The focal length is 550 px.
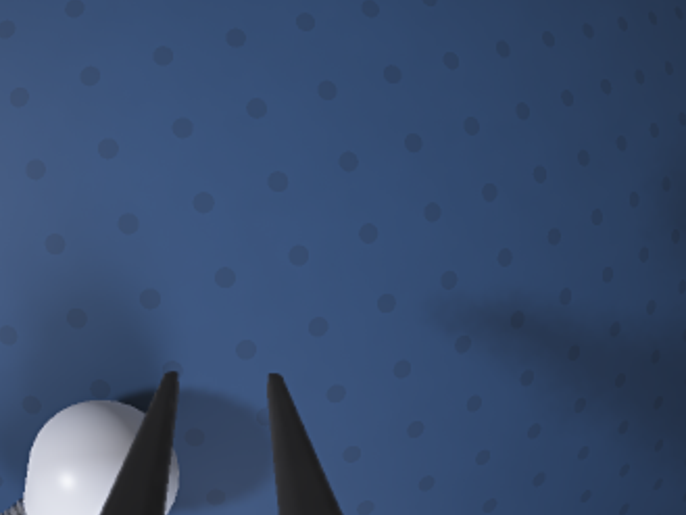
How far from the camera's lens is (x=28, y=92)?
19.8cm

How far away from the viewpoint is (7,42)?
19.2 centimetres

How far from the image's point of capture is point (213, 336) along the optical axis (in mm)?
229

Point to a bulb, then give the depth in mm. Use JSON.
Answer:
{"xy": [69, 480], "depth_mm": 163}

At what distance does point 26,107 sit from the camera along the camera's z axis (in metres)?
0.198

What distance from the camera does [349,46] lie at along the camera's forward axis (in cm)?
23.7

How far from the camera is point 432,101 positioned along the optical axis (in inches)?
9.86

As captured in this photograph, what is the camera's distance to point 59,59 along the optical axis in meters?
0.200

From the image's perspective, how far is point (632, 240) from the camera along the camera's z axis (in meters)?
0.294
